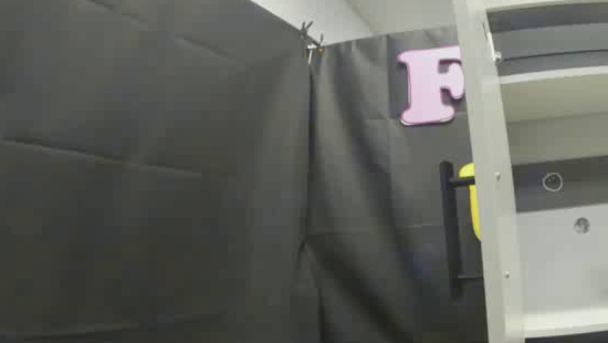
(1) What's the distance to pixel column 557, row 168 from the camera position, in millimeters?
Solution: 634 mm
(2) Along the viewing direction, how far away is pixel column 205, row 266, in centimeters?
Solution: 86 cm
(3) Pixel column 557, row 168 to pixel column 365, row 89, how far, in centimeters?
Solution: 80 cm
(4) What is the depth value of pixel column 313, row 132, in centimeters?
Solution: 133 cm
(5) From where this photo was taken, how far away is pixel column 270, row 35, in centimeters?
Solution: 126 cm
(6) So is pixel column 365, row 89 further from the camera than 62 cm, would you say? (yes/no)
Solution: yes
